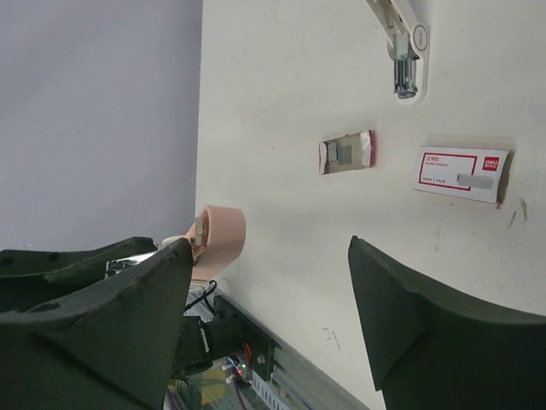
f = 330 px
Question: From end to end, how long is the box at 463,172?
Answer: ~6.5 centimetres

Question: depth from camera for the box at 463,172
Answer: ~25.4 centimetres

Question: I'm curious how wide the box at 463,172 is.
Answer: ~3.7 centimetres

